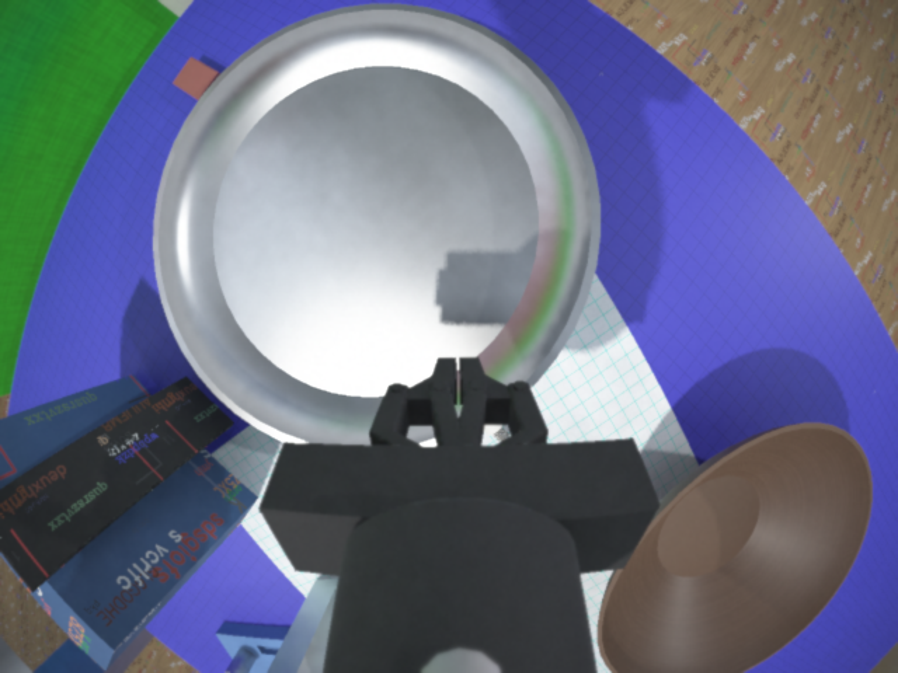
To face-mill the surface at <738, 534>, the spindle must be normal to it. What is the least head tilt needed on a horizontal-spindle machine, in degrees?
90
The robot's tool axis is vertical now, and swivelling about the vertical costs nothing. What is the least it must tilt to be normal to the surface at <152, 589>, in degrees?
90
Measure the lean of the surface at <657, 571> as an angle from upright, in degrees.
51
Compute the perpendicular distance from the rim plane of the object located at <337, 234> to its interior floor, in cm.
3.0
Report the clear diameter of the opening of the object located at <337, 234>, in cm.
24.7
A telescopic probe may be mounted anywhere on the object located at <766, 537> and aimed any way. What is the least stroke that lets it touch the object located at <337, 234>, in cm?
9.2
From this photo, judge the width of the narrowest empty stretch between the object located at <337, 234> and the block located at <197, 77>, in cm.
2.7
